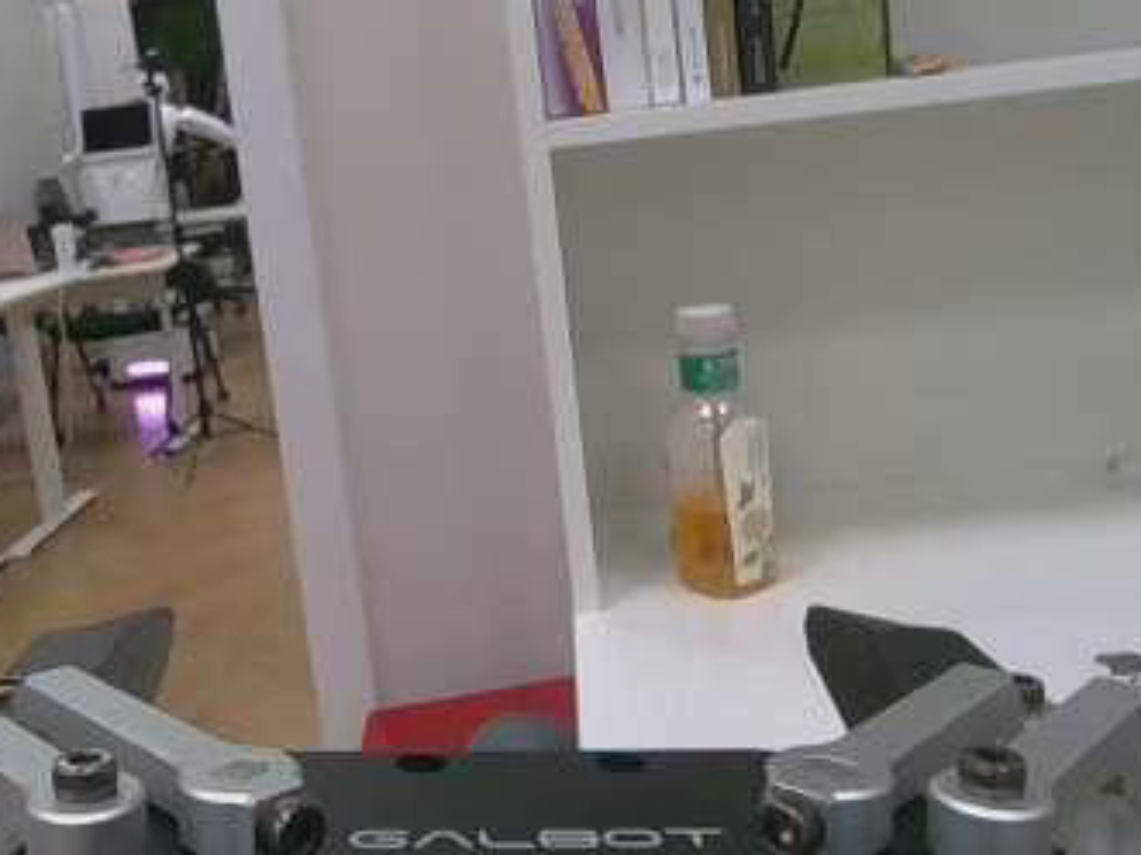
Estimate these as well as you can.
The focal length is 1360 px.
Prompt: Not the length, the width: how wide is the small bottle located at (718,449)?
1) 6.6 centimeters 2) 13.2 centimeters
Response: 1) 6.6 centimeters

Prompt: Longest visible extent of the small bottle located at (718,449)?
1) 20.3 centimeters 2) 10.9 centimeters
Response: 1) 20.3 centimeters

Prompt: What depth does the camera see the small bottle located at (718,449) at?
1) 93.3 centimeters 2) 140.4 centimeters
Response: 1) 93.3 centimeters

